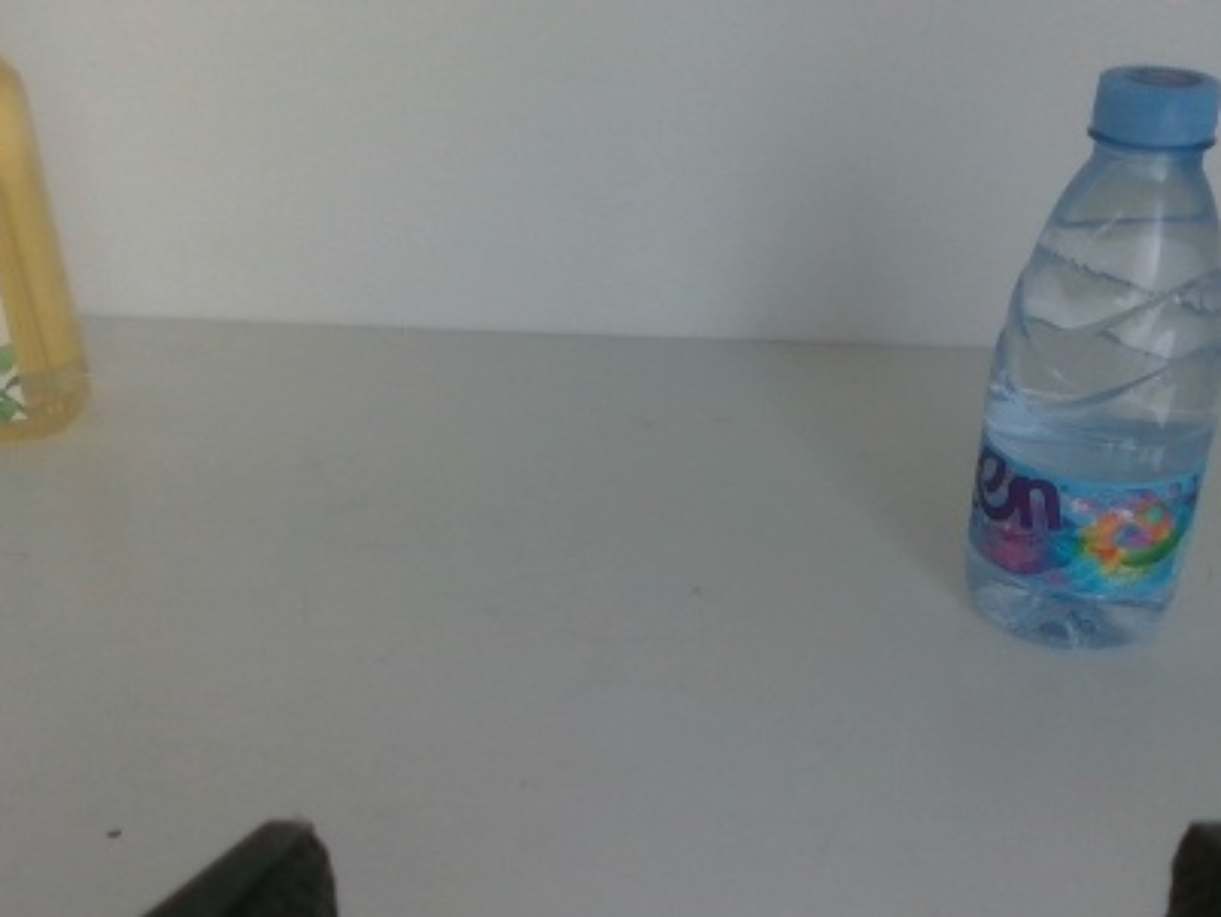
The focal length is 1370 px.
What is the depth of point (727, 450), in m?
0.55
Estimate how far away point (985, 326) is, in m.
0.63
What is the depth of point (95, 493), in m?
0.51
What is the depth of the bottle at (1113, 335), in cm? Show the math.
Physical size ≈ 16.9 cm
Opposite edges: (1058, 646), (1162, 69)
Size in pixels = √((1162 - 1058)² + (646 - 69)²) = 586 px
Distance = focal length × physical size / size in pixels = 1370 × 16.9 / 586 = 39.5 cm
